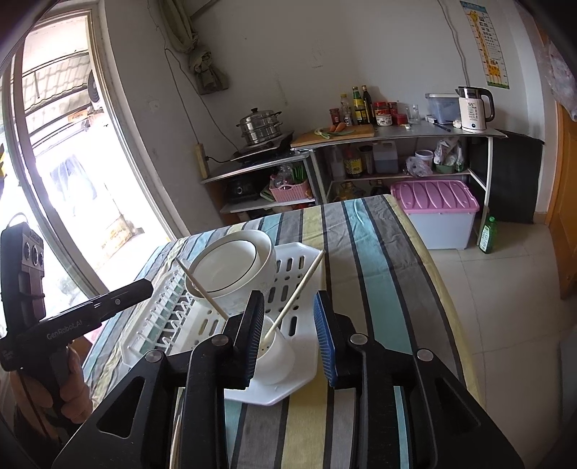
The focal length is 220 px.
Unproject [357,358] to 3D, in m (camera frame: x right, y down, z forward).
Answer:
(0.027, 0.044, 0.072)

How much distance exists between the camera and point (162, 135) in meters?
1.04

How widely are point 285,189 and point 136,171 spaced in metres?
0.90

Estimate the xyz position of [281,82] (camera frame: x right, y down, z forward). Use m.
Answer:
(-0.039, -1.093, 1.239)

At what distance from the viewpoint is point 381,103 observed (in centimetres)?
109.9

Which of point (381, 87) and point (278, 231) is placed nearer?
point (278, 231)

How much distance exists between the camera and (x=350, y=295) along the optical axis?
311mm

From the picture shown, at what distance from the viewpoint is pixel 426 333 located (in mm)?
220

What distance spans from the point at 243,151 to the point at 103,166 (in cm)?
235.3

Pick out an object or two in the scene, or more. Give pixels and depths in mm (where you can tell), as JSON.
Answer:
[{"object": "striped tablecloth", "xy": [378, 270], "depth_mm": 329}, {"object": "pink-lidded box", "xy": [436, 213], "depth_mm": 982}, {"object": "white dish rack", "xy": [306, 259]}]

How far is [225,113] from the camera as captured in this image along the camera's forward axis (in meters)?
1.46

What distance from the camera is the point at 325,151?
1307 mm

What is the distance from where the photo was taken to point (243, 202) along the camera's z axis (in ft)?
4.83

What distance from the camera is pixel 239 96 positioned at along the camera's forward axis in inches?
53.65

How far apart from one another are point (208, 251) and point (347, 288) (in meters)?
0.25

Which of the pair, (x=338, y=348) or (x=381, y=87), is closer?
(x=338, y=348)

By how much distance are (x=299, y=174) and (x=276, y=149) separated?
193 mm

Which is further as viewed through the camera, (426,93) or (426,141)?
(426,141)
